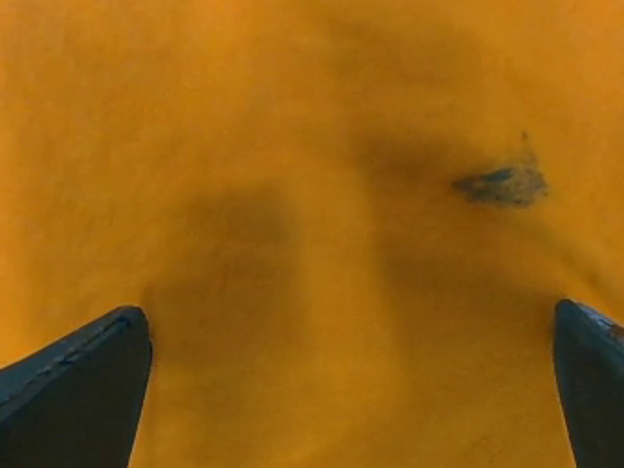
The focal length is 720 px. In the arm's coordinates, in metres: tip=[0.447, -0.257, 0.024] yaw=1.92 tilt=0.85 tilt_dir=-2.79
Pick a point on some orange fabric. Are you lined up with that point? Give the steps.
Orange fabric: pixel (177, 54)
Going straight down, the gripper lands at: (348, 322)
Offset right in the image: about -0.035 m
Offset up in the image: about 0.056 m
Image right, in the arm's axes = (cos(yaw), sin(yaw)) = (cos(1.92), sin(1.92)) = (-0.342, 0.940)
Image up, in the arm's axes = (-sin(yaw), cos(yaw)) = (-0.940, -0.342)
Move = offset right * image right + offset up * image up = -0.035 * (-0.342, 0.940) + 0.056 * (-0.940, -0.342) = (-0.041, -0.052) m
Target = tip + move = (0.447, -0.257) + (-0.041, -0.052) = (0.406, -0.309) m
Distance to move = sqrt((-0.041)^2 + (-0.052)^2) = 0.066 m
Lined up (within 0.02 m)? 0.066 >= 0.02, so no
